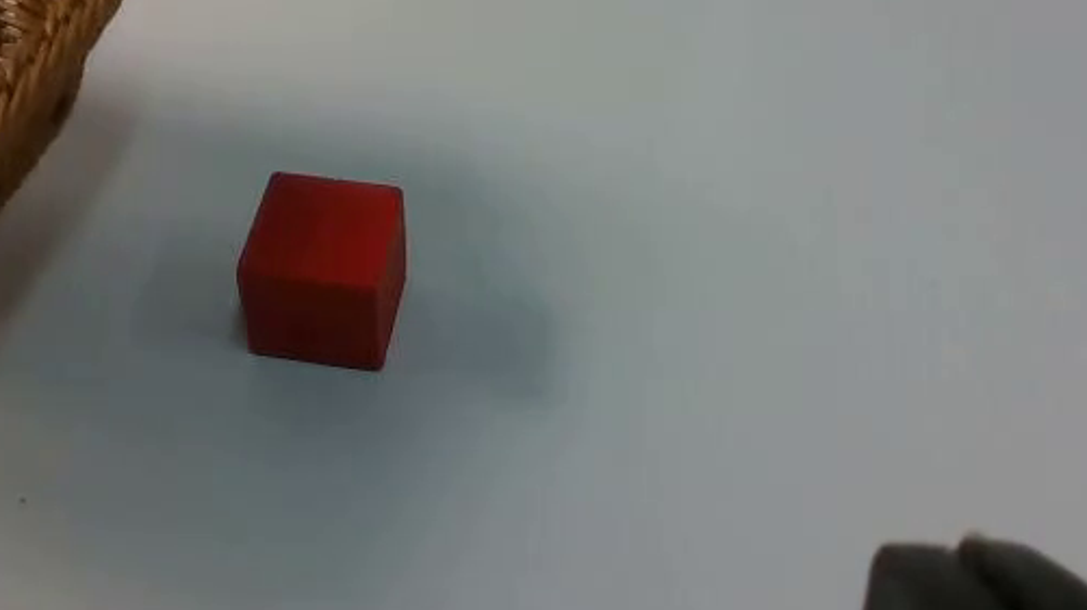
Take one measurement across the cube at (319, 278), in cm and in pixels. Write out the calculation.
Actual size ~ 6.6 cm
Edges: (308, 361), (334, 180)
Size in pixels = sqrt((334 - 308)**2 + (361 - 180)**2) = 183 px
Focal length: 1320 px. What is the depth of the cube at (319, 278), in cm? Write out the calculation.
Depth = focal length * actual size / size in pixels = 1320 * 6.6 / 183 = 47.6 cm
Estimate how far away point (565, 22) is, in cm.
61.8
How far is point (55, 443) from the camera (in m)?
0.459
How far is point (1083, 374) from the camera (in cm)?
47.9
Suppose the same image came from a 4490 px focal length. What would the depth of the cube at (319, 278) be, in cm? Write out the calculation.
Depth = focal length * actual size / size in pixels = 4490 * 6.6 / 183 = 161.9 cm
